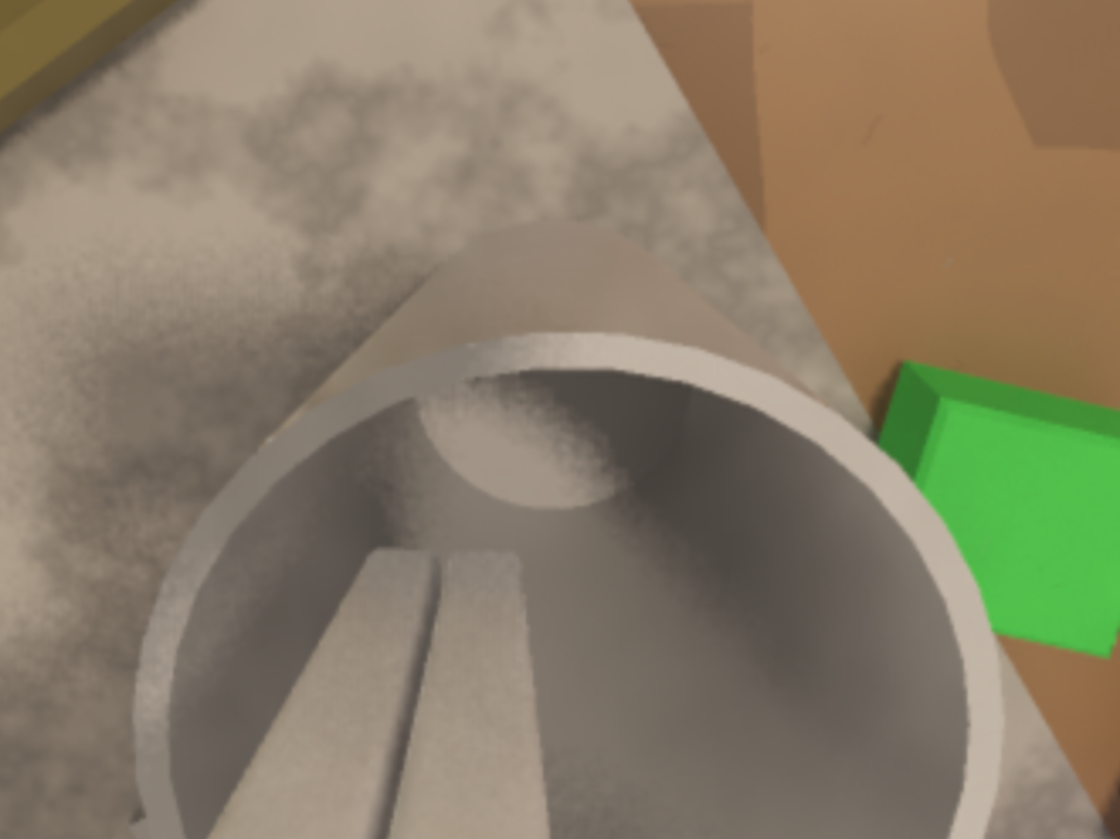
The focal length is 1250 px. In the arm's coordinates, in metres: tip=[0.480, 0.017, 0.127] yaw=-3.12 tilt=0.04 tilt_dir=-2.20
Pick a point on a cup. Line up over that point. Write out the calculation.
Cup: pixel (666, 623)
Going straight down, the gripper lands at: (490, 313)
Error right in the picture ≈ 0.026 m
Error up in the picture ≈ -0.035 m
Picture right, in the arm's axes = (cos(yaw), sin(yaw)) = (cos(-3.12), sin(-3.12)) = (-1.000, -0.022)
Picture up, in the arm's axes = (-sin(yaw), cos(yaw)) = (0.022, -1.000)
Move = error right * picture right + error up * picture up = 0.026 * (-1.000, -0.022) + (-0.035) * (0.022, -1.000) = (-0.027, 0.034) m
Target = tip + move = (0.480, 0.017) + (-0.027, 0.034) = (0.453, 0.051) m
Distance to move = sqrt((-0.027)^2 + 0.034^2) = 0.043 m
Lined up already (within 0.02 m)? 0.043 >= 0.02, so no
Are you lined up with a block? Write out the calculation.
Block: pixel (1036, 497)
Going straight down, the gripper lands at: (490, 313)
Error right in the picture ≈ 0.086 m
Error up in the picture ≈ -0.025 m
Picture right, in the arm's axes = (cos(yaw), sin(yaw)) = (cos(-3.12), sin(-3.12)) = (-1.000, -0.022)
Picture up, in the arm's axes = (-sin(yaw), cos(yaw)) = (0.022, -1.000)
Move = error right * picture right + error up * picture up = 0.086 * (-1.000, -0.022) + (-0.025) * (0.022, -1.000) = (-0.087, 0.023) m
Target = tip + move = (0.480, 0.017) + (-0.087, 0.023) = (0.393, 0.040) m
Distance to move = sqrt((-0.087)^2 + 0.023^2) = 0.090 m
Lined up (within 0.02 m)? 0.090 >= 0.02, so no
